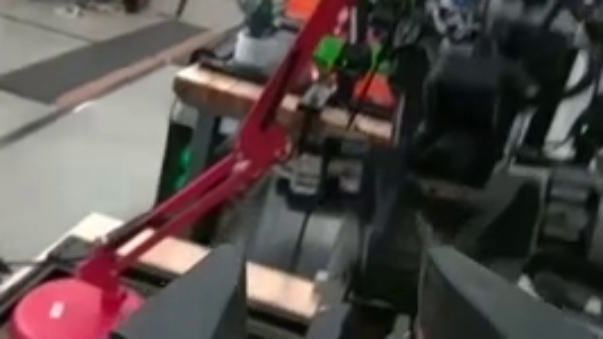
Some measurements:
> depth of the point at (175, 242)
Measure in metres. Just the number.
0.98
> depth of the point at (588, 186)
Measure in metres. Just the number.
0.49
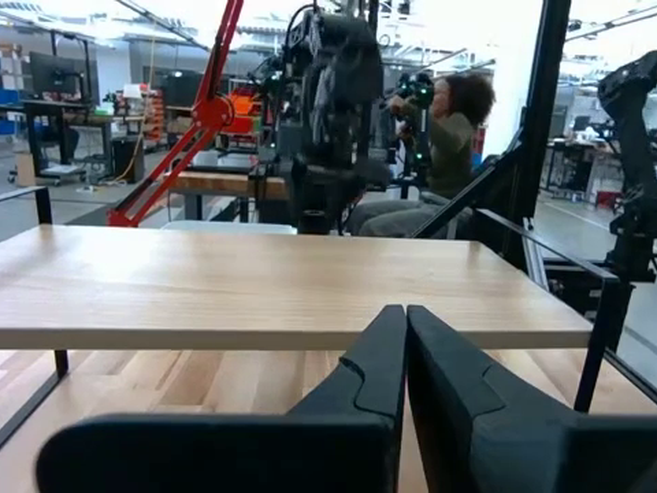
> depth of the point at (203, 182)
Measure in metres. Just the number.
1.82
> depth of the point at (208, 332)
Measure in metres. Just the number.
0.25
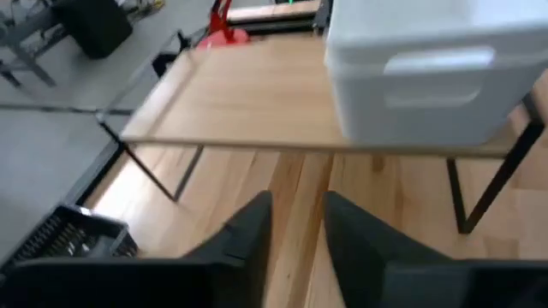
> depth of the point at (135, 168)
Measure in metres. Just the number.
0.51
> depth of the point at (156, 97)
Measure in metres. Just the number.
0.37
